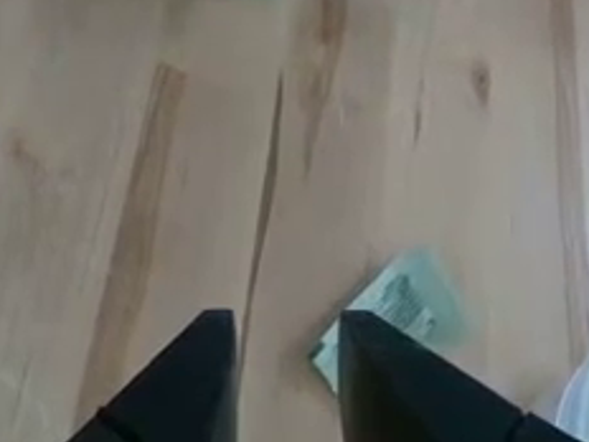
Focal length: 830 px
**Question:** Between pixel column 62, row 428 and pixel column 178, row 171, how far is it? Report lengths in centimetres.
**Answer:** 8.8 cm.

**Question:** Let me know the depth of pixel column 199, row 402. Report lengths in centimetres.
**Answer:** 7.7 cm.

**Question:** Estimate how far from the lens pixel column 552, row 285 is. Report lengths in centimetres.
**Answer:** 30.8 cm.

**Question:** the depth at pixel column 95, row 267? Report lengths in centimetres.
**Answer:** 23.6 cm.

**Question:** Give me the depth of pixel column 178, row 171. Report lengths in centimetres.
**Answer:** 26.1 cm.

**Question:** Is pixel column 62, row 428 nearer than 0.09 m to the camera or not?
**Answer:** No.

